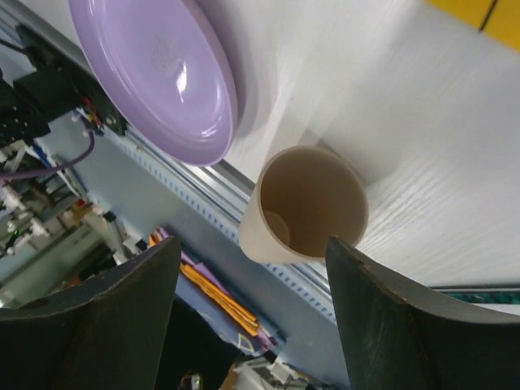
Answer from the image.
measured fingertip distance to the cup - 0.140 metres
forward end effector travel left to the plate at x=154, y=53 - 0.214 metres
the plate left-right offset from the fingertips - Left by 0.094 metres
